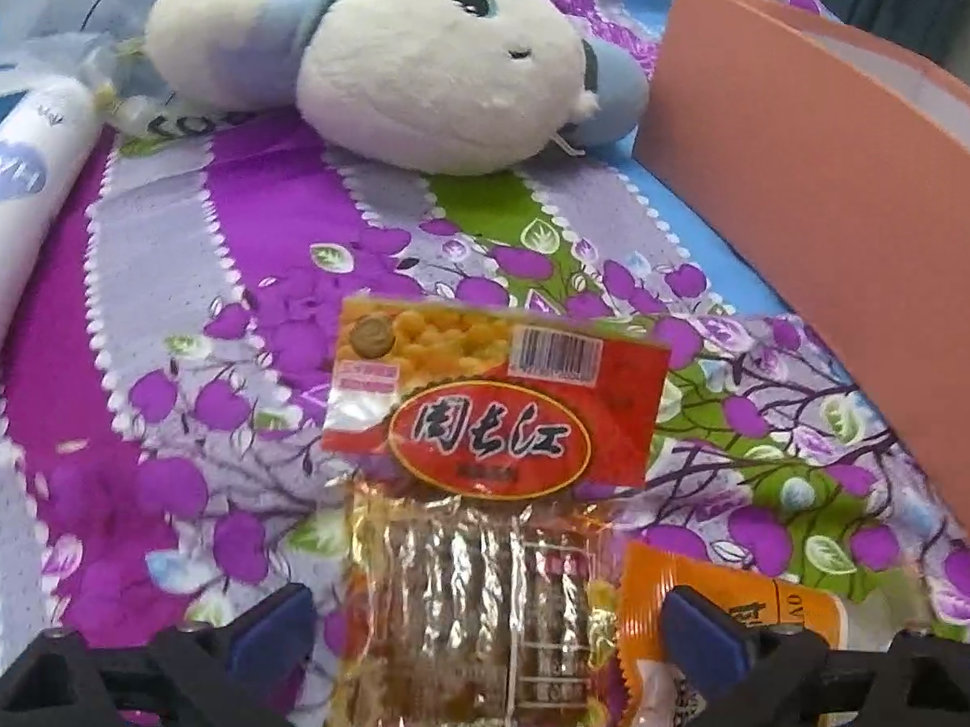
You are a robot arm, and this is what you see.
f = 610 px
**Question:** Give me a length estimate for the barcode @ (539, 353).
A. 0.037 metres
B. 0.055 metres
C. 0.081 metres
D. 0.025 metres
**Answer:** D.

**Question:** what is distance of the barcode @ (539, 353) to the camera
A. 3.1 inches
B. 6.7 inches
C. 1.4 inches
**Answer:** B.

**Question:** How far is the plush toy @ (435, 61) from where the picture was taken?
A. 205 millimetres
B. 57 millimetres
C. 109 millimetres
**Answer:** A.

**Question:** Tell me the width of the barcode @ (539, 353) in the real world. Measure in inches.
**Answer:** 0.6 inches

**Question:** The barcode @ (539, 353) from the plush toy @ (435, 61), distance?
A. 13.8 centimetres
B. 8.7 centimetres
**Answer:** A.

